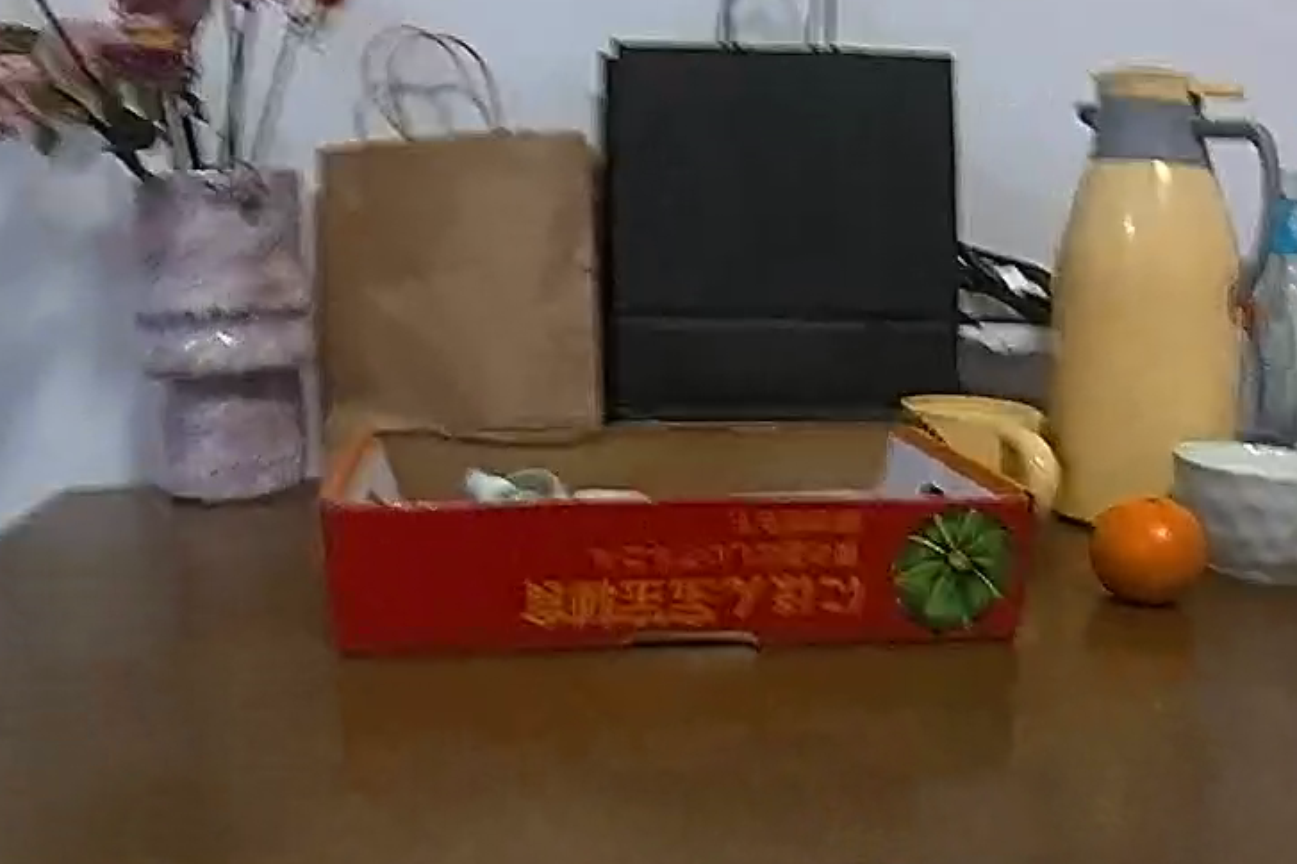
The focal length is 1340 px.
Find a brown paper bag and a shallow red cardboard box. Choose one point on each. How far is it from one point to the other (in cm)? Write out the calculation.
Brown paper bag: pixel (452, 245), depth ~ 96.0 cm
Shallow red cardboard box: pixel (759, 534), depth ~ 58.6 cm
Offset across the image ~ 27.9 cm
Depth offset = 96.0 - 58.6 = 37.4 cm
Straight-line distance = sqrt(offset across the image**2 + depth offset**2) = sqrt(27.9**2 + 37.4**2) = 46.7 cm
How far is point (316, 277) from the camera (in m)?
1.004
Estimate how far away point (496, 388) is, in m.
0.967
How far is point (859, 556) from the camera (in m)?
0.589
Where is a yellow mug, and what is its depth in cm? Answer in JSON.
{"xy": [1007, 429], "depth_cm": 79.4}
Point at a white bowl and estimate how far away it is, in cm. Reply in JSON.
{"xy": [1265, 502], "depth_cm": 67.3}
